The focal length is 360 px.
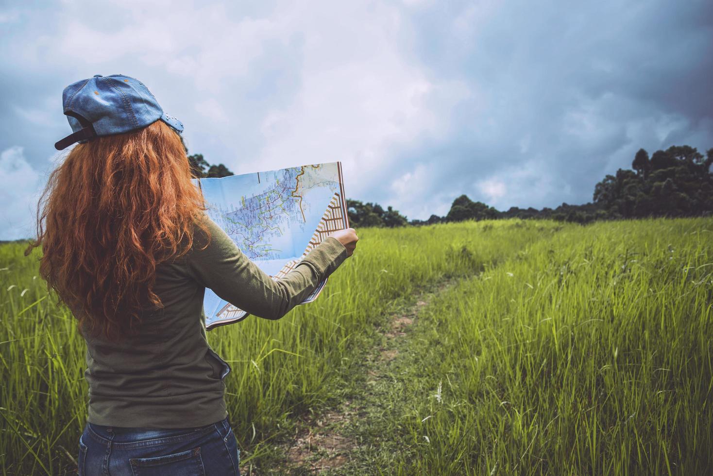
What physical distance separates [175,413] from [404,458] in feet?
5.37

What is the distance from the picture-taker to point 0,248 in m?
8.10

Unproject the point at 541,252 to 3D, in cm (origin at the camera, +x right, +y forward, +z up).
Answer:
(318, 625, -25)

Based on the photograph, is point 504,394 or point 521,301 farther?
point 521,301

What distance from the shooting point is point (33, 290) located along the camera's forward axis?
4.20m

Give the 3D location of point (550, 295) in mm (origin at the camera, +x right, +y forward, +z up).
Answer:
(1992, 3725, -586)

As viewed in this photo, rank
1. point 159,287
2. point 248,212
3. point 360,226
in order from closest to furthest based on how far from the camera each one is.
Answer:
point 159,287, point 248,212, point 360,226

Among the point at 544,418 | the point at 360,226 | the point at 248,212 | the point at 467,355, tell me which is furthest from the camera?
the point at 360,226

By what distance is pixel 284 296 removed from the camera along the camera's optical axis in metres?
1.19

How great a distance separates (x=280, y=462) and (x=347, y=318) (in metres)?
1.76

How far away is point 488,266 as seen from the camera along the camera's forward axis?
21.8 feet

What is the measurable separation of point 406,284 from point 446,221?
1083 cm

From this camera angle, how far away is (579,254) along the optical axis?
513 cm

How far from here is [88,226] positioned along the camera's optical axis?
1.04m

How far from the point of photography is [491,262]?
682cm

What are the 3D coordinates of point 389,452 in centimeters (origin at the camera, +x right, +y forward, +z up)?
(21, 232, -137)

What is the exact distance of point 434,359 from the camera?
10.9 ft

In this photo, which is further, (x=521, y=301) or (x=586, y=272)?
(x=586, y=272)

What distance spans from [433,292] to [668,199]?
433 inches

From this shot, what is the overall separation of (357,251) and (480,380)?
3.81 meters

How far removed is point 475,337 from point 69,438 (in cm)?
299

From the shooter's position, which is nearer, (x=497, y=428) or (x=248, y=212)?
(x=248, y=212)

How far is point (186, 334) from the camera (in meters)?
1.10
